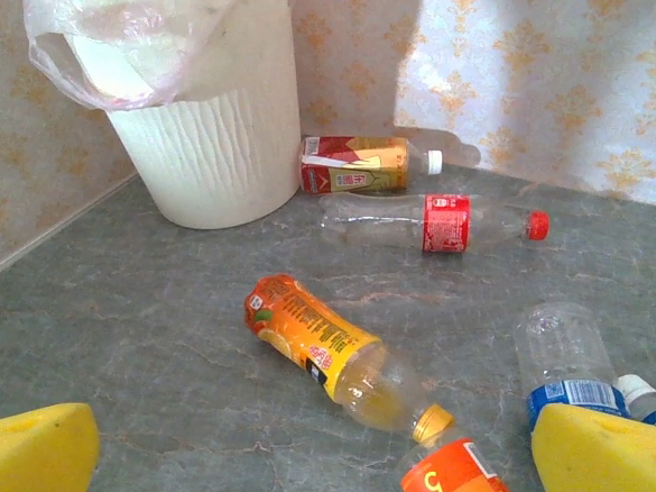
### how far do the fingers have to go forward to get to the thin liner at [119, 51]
Close to 0.38 meters.

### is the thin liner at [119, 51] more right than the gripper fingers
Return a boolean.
false

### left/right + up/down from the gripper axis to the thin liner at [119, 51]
The gripper should go 0.18 meters left and 0.07 meters up.

